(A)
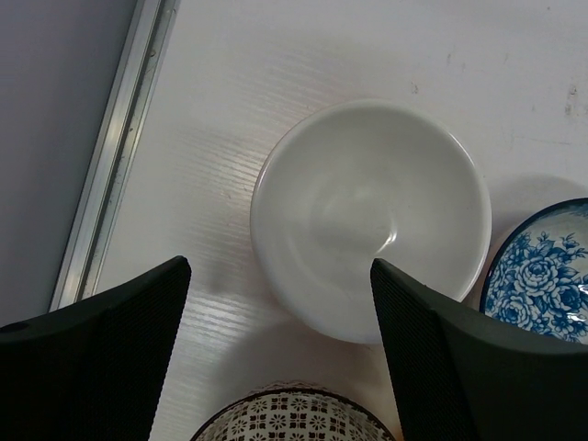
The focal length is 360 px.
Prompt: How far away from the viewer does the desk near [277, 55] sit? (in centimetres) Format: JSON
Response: {"estimate_cm": 22.6}

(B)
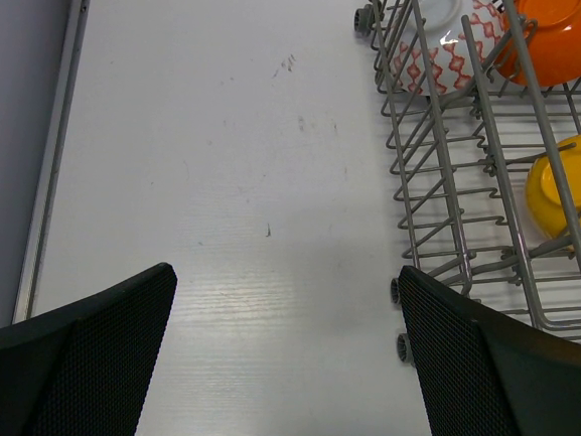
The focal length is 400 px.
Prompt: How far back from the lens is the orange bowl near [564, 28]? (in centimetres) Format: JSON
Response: {"estimate_cm": 36.4}

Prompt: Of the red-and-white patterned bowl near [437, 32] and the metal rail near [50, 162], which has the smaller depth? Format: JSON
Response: {"estimate": "red-and-white patterned bowl"}

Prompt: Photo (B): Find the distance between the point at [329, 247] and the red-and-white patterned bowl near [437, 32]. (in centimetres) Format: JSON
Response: {"estimate_cm": 22.7}

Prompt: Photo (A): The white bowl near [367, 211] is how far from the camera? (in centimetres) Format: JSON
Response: {"estimate_cm": 22.8}

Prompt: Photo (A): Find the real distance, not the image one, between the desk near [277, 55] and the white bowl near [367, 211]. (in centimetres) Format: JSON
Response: {"estimate_cm": 11.4}

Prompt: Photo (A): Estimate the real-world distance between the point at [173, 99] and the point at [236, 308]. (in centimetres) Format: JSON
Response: {"estimate_cm": 13.6}

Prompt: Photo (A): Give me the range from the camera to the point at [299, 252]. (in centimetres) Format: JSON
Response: {"estimate_cm": 22.7}

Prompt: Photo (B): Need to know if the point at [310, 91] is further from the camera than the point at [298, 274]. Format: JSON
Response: {"estimate": true}

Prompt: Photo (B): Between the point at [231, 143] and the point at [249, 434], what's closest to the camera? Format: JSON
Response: {"estimate": "point at [249, 434]"}

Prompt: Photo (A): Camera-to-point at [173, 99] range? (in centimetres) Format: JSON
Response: {"estimate_cm": 22.3}

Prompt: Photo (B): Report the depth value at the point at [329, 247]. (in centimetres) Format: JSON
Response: {"estimate_cm": 40.5}

